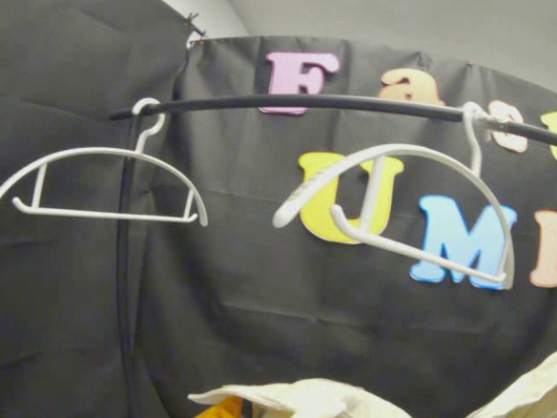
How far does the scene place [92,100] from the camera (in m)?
0.775

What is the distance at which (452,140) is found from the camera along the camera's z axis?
38.52 inches

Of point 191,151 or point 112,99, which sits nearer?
point 112,99

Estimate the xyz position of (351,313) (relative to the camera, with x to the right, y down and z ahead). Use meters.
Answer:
(0.234, 0.365, 0.884)

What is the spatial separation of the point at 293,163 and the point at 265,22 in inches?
94.01

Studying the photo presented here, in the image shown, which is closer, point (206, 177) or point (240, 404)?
point (240, 404)

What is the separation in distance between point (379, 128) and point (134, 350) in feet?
4.143

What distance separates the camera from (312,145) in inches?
40.95

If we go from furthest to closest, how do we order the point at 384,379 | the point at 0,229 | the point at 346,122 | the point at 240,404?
the point at 346,122 > the point at 384,379 > the point at 0,229 > the point at 240,404

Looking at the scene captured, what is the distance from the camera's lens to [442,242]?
91.0 cm

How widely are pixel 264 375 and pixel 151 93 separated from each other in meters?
1.276

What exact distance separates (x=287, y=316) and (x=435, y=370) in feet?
1.901

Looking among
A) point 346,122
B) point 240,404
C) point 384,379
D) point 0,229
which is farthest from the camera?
point 346,122

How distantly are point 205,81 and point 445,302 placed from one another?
1330 millimetres

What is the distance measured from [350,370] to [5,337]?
1043mm

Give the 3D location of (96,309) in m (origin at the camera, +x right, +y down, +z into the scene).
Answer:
(-0.584, 0.357, 0.804)

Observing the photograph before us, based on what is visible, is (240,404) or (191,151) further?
(191,151)

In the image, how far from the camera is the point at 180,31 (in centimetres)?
122.2

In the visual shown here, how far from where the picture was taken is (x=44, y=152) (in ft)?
2.008

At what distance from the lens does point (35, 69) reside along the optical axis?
20.21 inches

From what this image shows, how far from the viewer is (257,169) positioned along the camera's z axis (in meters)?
1.044

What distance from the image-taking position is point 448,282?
33.80 inches

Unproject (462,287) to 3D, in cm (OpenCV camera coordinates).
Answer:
(61.6, 27.5, 84.9)
